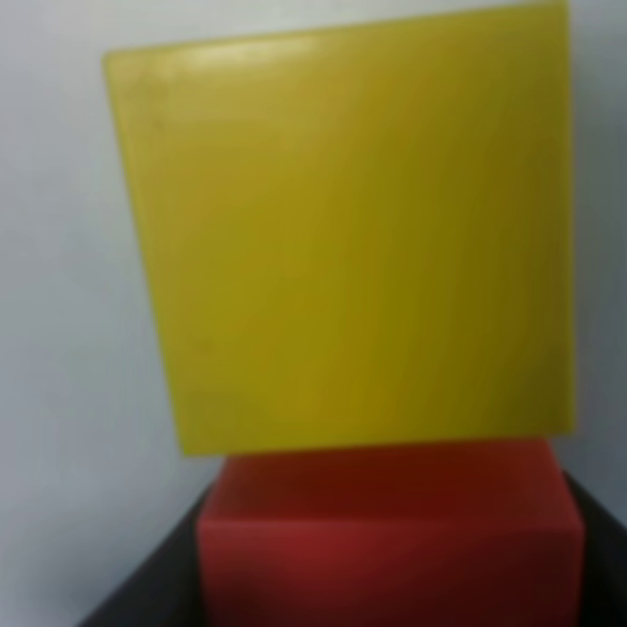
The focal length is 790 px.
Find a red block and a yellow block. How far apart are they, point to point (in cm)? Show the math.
Red block: pixel (391, 534), depth ≈ 9.4 cm
Yellow block: pixel (344, 235), depth ≈ 7.6 cm
Offset across the image ≈ 3.4 cm
Depth offset = 9.4 − 7.6 = 1.8 cm
Straight-line distance = √(offset across the image² + depth offset²) = √(3.4² + 1.8²) = 3.8 cm
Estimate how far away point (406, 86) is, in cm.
7.2
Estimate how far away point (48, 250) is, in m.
0.113
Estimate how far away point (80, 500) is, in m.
0.126
